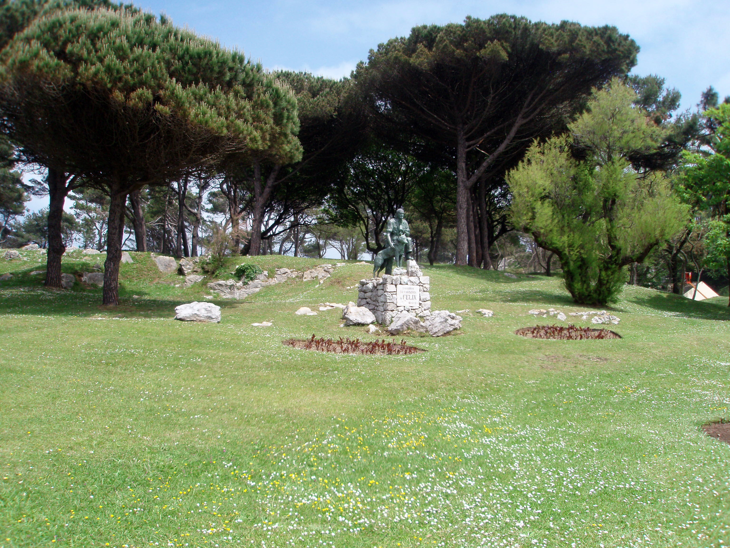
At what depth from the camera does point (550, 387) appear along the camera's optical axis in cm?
1066

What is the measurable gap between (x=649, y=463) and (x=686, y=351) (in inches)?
373

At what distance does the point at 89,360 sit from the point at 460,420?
827 centimetres

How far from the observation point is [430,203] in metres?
50.7

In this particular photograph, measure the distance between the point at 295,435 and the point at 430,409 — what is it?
9.23 feet

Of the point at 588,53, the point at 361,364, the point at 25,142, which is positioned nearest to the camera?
the point at 361,364

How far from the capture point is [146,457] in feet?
19.6

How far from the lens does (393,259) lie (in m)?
19.4

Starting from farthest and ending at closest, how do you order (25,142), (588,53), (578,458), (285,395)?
(588,53)
(25,142)
(285,395)
(578,458)

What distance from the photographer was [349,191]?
50031 mm

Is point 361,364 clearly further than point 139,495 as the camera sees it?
Yes

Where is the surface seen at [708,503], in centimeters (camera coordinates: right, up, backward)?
(427, -285, -555)

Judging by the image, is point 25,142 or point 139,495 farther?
point 25,142

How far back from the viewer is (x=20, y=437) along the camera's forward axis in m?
6.09

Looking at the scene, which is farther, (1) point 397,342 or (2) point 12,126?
(2) point 12,126

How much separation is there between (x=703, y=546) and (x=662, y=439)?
3104 millimetres

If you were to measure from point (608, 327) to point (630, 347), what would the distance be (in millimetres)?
4547

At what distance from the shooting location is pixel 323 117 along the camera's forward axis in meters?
38.7

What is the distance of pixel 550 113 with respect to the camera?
36031 millimetres

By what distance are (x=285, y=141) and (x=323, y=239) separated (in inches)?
2101

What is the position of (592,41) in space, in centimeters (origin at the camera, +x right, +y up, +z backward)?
(1544, 1578, -3036)

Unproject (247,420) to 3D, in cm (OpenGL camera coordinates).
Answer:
(-201, -251, -764)

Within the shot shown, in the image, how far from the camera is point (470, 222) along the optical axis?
40.0 metres
